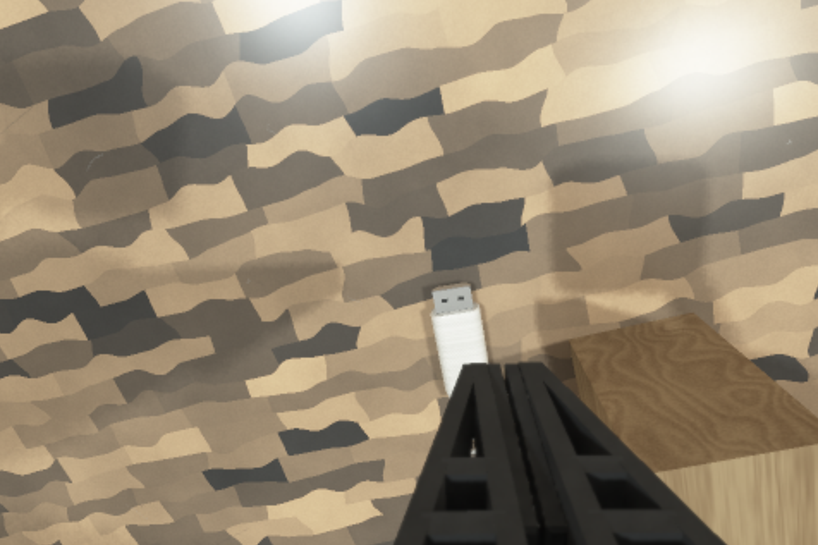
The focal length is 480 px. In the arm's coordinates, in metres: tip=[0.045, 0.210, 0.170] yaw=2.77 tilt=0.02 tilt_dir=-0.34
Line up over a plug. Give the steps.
Plug: at (457, 330)
Going straight down, the gripper lands at: (473, 243)
Offset right in the image ≈ -0.007 m
Offset up in the image ≈ -0.031 m
Image right, in the arm's axes = (cos(yaw), sin(yaw)) = (cos(2.77), sin(2.77)) = (-0.932, 0.363)
Image up, in the arm's axes = (-sin(yaw), cos(yaw)) = (-0.363, -0.932)
Move = offset right · image right + offset up · image up = -0.007 · (-0.932, 0.363) + (-0.031) · (-0.363, -0.932) = (0.018, 0.026) m
New position = tip + move = (0.045, 0.210) + (0.018, 0.026) = (0.063, 0.236) m
Distance to move = √(0.018² + 0.026²) = 0.032 m
Lined up before moving (within 0.02 m)? 0.032 ≥ 0.02, so no
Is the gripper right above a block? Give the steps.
Block: at (729, 453)
Going straight down, the gripper lands at: (473, 243)
Offset right in the image ≈ 0.059 m
Offset up in the image ≈ -0.035 m
Image right, in the arm's axes = (cos(yaw), sin(yaw)) = (cos(2.77), sin(2.77)) = (-0.932, 0.363)
Image up, in the arm's axes = (-sin(yaw), cos(yaw)) = (-0.363, -0.932)
Move = offset right · image right + offset up · image up = 0.059 · (-0.932, 0.363) + (-0.035) · (-0.363, -0.932) = (-0.042, 0.054) m
New position = tip + move = (0.045, 0.210) + (-0.042, 0.054) = (0.003, 0.264) m
Distance to move = √((-0.042)² + 0.054²) = 0.068 m
Lined up (within 0.02 m)? 0.068 ≥ 0.02, so no
